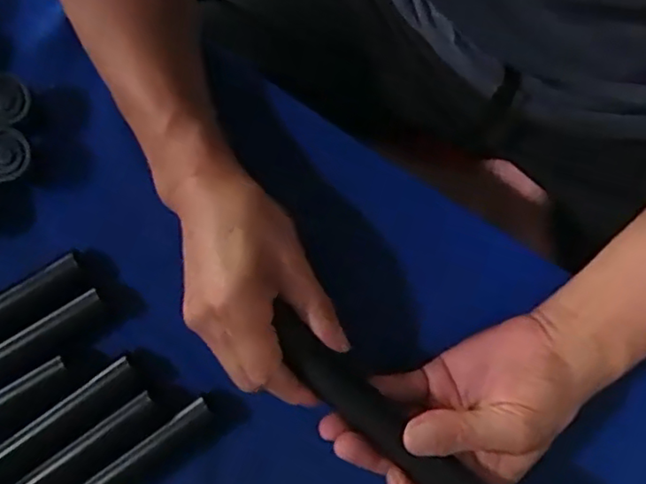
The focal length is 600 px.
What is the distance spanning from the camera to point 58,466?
0.369m

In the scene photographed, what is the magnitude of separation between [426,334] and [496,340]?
44 millimetres

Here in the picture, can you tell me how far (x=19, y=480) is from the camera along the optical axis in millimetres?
369

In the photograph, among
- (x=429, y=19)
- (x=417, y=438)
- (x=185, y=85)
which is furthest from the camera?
(x=429, y=19)

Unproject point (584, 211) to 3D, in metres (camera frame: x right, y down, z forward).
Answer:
(0.224, -0.026, 0.531)

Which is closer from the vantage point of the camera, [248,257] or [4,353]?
[248,257]

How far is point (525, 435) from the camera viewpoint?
32.7 centimetres

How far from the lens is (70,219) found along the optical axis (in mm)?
393

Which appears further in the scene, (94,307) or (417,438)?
(94,307)

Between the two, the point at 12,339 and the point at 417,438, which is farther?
the point at 12,339

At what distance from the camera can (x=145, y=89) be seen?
36.7 cm

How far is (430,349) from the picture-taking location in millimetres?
393

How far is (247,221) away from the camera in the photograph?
0.332m

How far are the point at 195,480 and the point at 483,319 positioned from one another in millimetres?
213

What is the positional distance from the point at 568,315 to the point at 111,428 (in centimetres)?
28.9

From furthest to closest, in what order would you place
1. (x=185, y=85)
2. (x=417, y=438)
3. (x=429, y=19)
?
1. (x=429, y=19)
2. (x=185, y=85)
3. (x=417, y=438)

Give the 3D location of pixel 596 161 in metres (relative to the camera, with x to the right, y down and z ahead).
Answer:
(0.221, -0.065, 0.503)

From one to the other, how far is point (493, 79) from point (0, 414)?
0.413 metres

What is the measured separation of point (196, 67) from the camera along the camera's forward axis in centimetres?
38.8

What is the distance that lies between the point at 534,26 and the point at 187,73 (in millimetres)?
217

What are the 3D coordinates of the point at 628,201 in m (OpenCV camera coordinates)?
(0.256, -0.034, 0.521)

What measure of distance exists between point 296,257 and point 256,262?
0.032m

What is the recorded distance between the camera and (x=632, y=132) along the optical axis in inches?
18.39
